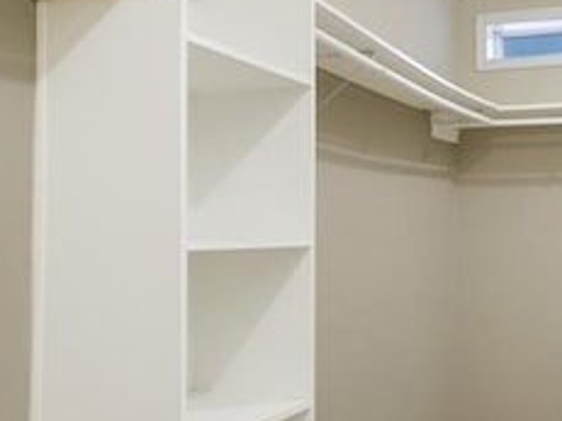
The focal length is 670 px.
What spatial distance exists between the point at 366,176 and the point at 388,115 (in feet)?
1.07

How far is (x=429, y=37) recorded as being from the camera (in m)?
3.34

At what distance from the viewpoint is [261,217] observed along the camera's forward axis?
1719mm

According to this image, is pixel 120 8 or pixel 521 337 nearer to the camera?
pixel 120 8

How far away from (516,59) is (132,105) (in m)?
2.65

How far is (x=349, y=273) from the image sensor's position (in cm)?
266

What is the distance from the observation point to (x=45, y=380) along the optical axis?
1514 millimetres

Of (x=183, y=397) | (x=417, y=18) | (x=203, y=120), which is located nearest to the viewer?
(x=183, y=397)

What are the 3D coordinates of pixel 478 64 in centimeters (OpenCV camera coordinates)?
(110, -82, 359)

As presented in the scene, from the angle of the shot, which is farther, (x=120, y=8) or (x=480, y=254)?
(x=480, y=254)

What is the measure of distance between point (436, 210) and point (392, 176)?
516mm

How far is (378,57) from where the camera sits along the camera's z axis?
7.98 feet

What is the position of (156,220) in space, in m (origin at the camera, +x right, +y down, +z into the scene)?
(-0.21, 0.02, 1.38)

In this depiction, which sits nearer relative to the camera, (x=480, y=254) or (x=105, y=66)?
(x=105, y=66)

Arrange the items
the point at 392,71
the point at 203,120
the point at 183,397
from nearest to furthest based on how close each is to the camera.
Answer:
the point at 183,397, the point at 203,120, the point at 392,71

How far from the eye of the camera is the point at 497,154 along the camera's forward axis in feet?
11.4

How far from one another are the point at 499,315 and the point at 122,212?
2576 millimetres

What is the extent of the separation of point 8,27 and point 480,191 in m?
2.58

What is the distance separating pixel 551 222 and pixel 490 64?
3.12 feet

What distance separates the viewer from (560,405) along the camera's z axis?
10.6ft

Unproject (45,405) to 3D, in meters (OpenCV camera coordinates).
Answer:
(-0.43, 0.38, 1.51)

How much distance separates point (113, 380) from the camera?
1.43m

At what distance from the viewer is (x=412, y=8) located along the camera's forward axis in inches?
124
